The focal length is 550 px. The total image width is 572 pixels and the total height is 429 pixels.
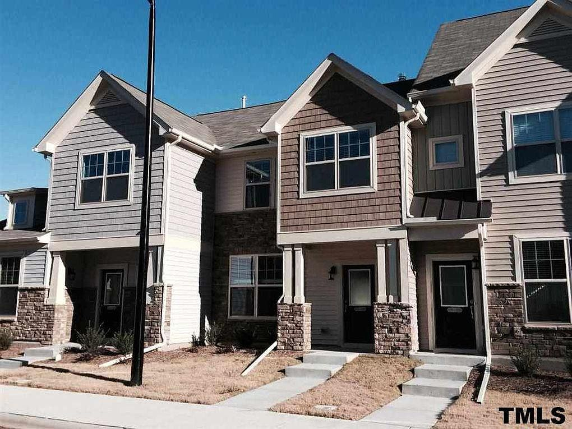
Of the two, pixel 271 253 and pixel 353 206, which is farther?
pixel 271 253

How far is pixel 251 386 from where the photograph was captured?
1069 centimetres

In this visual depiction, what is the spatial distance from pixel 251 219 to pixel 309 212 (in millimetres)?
3147

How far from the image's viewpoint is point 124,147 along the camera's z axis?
16.4 metres

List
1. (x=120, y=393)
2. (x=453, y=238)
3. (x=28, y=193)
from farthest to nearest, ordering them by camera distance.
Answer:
1. (x=28, y=193)
2. (x=453, y=238)
3. (x=120, y=393)

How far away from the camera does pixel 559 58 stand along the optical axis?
41.5ft

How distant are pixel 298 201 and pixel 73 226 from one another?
7.15 meters

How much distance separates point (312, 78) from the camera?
574 inches

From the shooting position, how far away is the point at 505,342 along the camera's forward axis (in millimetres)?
12062

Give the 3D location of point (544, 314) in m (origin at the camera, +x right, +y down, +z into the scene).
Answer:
(5.59, 2.16, 11.89)

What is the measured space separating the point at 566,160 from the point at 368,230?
4.67 meters

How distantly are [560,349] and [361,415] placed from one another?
221 inches

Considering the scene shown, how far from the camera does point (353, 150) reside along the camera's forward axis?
14070 millimetres

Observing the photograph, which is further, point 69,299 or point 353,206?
point 69,299

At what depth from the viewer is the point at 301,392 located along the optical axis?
33.6 feet

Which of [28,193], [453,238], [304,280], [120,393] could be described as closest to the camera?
[120,393]

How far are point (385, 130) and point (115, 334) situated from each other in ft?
29.2

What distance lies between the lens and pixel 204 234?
1695 cm

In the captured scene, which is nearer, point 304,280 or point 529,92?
point 529,92

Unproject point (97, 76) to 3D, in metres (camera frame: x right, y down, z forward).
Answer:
(-5.79, -4.24, 16.91)

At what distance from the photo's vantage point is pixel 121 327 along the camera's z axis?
55.3 feet

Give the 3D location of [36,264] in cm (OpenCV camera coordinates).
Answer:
(-771, 154, 1702)

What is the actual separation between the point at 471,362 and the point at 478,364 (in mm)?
154
